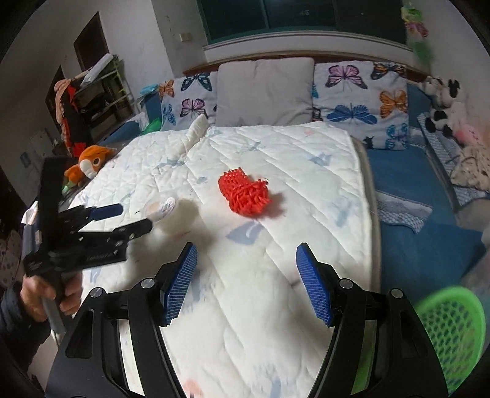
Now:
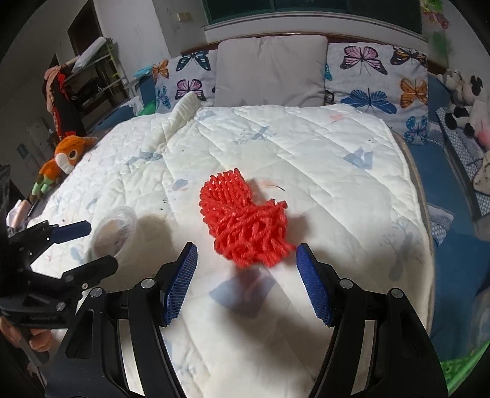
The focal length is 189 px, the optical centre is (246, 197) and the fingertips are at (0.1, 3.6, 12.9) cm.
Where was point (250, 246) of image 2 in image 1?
[248, 199]
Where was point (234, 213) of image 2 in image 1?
[240, 185]
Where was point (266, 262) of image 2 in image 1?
[257, 208]
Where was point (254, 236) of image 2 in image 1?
[250, 194]
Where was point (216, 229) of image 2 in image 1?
[230, 194]
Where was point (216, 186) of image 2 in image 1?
[227, 177]
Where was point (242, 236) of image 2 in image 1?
[244, 194]
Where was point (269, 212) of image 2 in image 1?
[257, 183]
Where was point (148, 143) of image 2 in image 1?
[173, 153]
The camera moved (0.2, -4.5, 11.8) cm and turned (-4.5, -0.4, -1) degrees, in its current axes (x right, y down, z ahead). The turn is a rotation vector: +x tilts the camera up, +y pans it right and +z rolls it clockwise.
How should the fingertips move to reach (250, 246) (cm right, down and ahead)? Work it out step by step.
Same point in image 1: (248, 199)
Lens distortion: small
Without the rotation = (248, 199) rotated by (4.5, 0.4, 1) degrees = (249, 184)
Parallax in y = 184 - 246 = -62 px
Pixels from centre = 184 - 197 = -13 px
Depth = (focal length · move down - pixels from centre · move ahead) / parallax = (189 · (-4.5) - (-13) · 11.8) / (-62) = (-850.5 - (-153.4)) / (-62) = -697.1 / (-62) = 11.2 cm
Right of the camera = (x - centre x) · depth / focal length = (250 - 246) · 11.2 / 189 = 0.2 cm
Down from the camera = (y - centre y) · depth / focal length = (246 - 197) · 11.2 / 189 = 2.9 cm
From the fingertips = (right, down, depth) - fingertips = (0.2, 2.9, 11.2) - (0.1, 3.6, 12.9) = (0.1, -0.7, -1.7) cm
Between the fingers? maybe
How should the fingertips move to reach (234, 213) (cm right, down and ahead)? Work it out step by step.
Same point in image 1: (240, 185)
Lens distortion: small
Without the rotation = (240, 185) rotated by (4.5, 0.4, 1) degrees = (242, 170)
Parallax in y = 170 - 213 = -43 px
Pixels from centre = 170 - 197 = -27 px
Depth = (focal length · move down - pixels from centre · move ahead) / parallax = (189 · (-4.5) - (-27) · 11.8) / (-43) = (-850.5 - (-318.6)) / (-43) = -531.9 / (-43) = 12.4 cm
Right of the camera = (x - centre x) · depth / focal length = (234 - 246) · 12.4 / 189 = -0.8 cm
Down from the camera = (y - centre y) · depth / focal length = (213 - 197) · 12.4 / 189 = 1.0 cm
From the fingertips = (right, down, depth) - fingertips = (-0.8, 1.0, 12.4) - (0.1, 3.6, 12.9) = (-0.9, -2.6, -0.5) cm
Between the fingers? no
